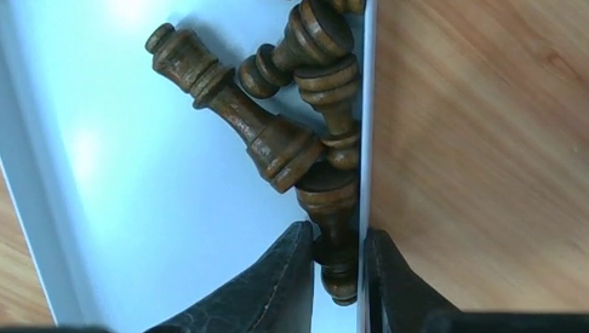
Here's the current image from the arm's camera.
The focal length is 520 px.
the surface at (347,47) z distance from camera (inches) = 4.6
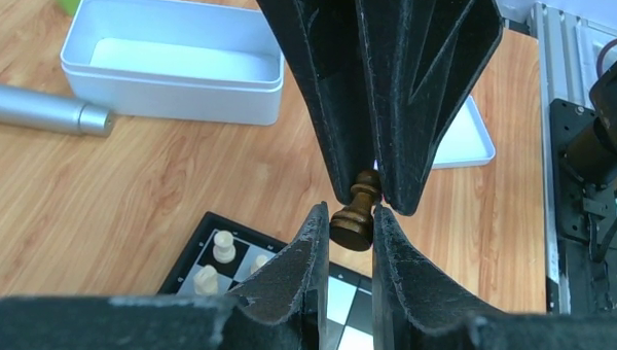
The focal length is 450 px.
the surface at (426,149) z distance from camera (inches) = 5.5
